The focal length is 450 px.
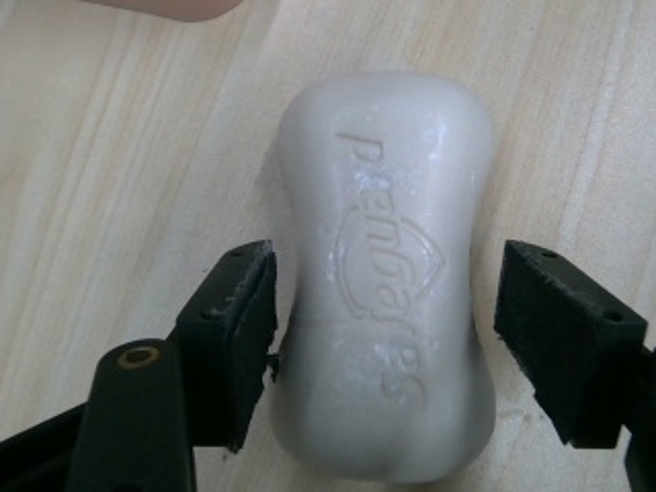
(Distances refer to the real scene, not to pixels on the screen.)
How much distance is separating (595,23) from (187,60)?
0.390ft

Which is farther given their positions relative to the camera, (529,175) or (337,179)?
(529,175)

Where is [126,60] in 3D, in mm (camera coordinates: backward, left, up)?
(-138, 61, 57)

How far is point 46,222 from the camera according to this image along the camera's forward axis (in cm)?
13.5

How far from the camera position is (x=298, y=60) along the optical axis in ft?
0.430

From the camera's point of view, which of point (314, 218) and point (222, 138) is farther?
point (222, 138)

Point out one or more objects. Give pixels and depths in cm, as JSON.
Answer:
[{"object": "white soap bar", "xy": [388, 277], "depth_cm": 9.1}]

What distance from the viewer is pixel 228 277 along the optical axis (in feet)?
0.264

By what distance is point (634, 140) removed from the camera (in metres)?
0.117

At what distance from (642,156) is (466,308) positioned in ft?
0.232

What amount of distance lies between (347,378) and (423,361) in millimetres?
16

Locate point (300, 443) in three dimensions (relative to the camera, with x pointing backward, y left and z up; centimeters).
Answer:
(-9.4, 0.6, -4.2)

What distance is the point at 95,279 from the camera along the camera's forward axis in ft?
0.431

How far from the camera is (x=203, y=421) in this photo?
0.071 m

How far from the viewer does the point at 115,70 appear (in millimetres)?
138

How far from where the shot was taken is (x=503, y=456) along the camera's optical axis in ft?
0.371

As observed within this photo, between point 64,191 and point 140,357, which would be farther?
point 64,191

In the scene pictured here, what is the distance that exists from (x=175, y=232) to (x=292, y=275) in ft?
0.120
